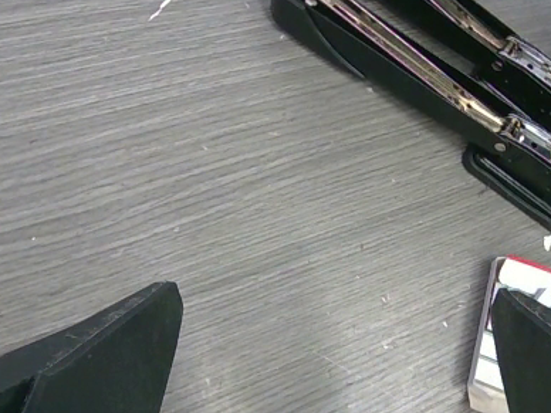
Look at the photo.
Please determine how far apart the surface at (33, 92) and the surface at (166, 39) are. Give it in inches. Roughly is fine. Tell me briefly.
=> As the crow flies, the surface at (33, 92) to the surface at (166, 39) is 3 inches.
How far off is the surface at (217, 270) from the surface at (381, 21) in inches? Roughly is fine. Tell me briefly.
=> As the crow flies, the surface at (381, 21) to the surface at (217, 270) is 6 inches.
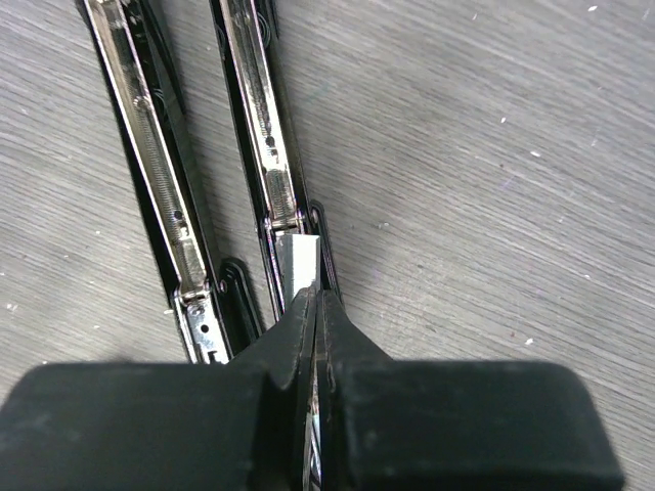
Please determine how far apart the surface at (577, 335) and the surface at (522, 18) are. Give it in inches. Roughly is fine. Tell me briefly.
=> As the crow flies, the surface at (577, 335) to the surface at (522, 18) is 6 inches.
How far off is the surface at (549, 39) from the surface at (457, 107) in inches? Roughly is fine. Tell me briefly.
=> As the crow flies, the surface at (457, 107) to the surface at (549, 39) is 2 inches.
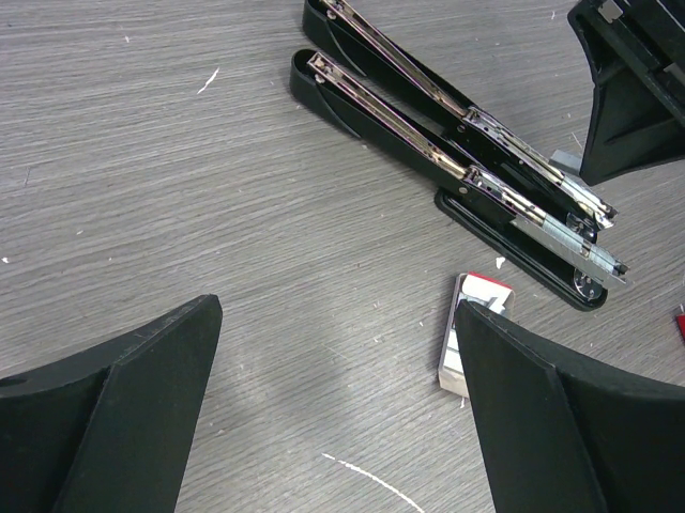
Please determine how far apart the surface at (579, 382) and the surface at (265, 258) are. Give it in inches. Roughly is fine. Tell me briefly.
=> As the crow flies, the surface at (579, 382) to the surface at (265, 258) is 8 inches.
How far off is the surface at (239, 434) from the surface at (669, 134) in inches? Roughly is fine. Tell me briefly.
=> As the crow flies, the surface at (669, 134) to the surface at (239, 434) is 11 inches.
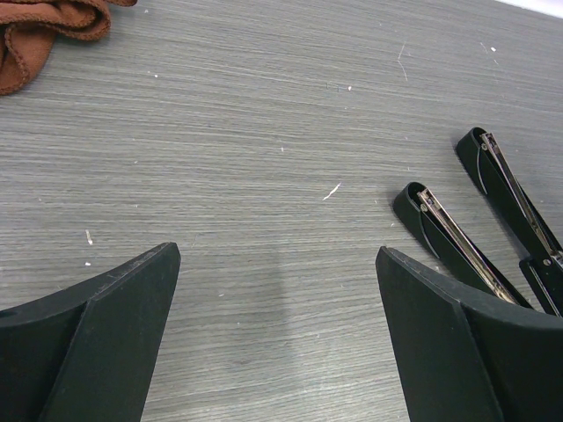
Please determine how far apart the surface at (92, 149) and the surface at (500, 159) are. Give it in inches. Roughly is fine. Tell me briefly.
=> As the crow flies, the surface at (92, 149) to the surface at (500, 159) is 14 inches.
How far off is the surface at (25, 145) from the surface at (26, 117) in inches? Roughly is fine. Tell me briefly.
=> As the crow flies, the surface at (26, 117) to the surface at (25, 145) is 1 inch.
